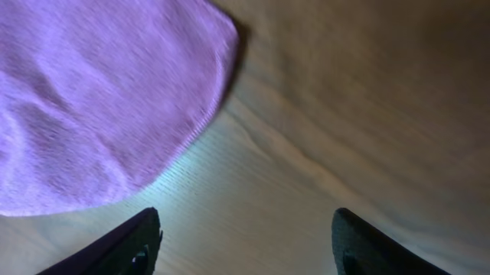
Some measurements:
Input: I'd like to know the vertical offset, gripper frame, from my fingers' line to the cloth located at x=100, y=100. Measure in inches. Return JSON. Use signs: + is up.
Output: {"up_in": 0.5}
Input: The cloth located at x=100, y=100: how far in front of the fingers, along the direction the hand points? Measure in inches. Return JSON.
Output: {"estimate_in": 5.1}
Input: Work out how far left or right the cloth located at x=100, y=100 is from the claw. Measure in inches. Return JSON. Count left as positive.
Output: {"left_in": 4.7}
